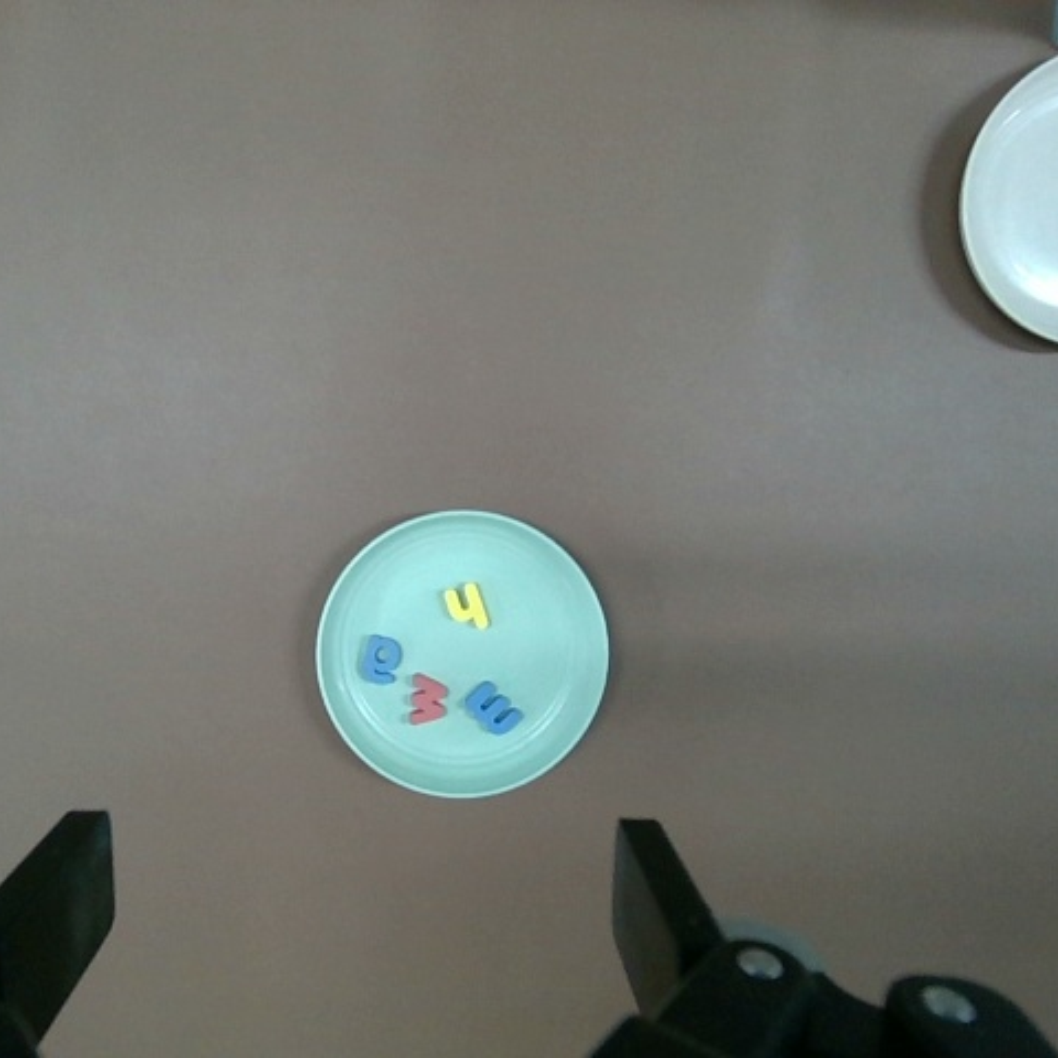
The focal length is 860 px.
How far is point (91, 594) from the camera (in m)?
0.600
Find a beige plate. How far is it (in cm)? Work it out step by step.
Location: (1050, 199)
Endpoints: (1037, 67), (1037, 336)
Apparent span = 336 − 67 = 269 px
Actual span ≈ 17.8 cm
Distance = focal length × actual span ÷ apparent span = 860 × 17.8 ÷ 269 = 56.9 cm
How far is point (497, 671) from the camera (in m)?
0.607
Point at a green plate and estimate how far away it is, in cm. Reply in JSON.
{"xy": [527, 591], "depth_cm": 60.2}
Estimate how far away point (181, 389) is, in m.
0.590
